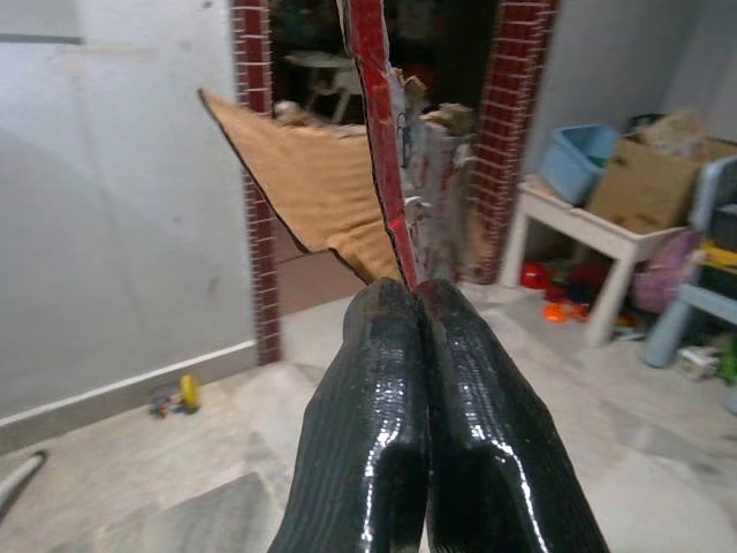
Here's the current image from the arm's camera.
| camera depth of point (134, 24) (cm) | 87.4 |
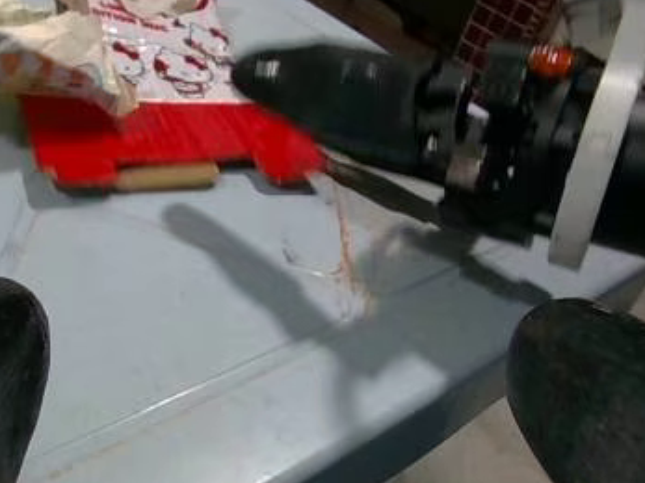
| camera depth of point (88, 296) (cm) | 21.6 |
